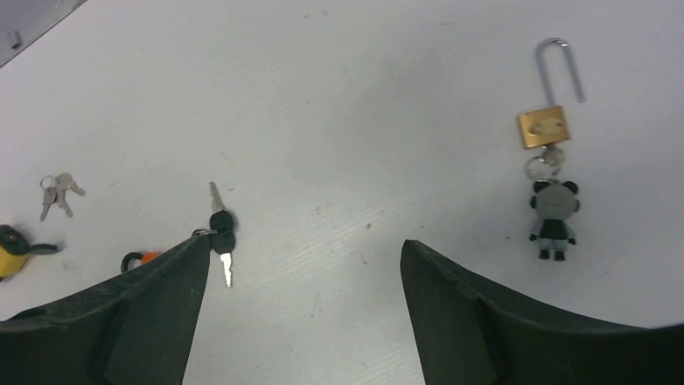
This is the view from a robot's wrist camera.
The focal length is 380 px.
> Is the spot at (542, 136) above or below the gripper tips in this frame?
above
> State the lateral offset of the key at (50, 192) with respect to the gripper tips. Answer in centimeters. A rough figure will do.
left: 29
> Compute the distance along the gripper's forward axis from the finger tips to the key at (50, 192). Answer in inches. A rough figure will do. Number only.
8
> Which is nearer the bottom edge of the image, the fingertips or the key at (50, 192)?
the fingertips
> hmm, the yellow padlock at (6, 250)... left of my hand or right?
left
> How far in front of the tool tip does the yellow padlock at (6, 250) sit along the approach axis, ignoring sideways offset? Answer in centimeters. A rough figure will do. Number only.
13
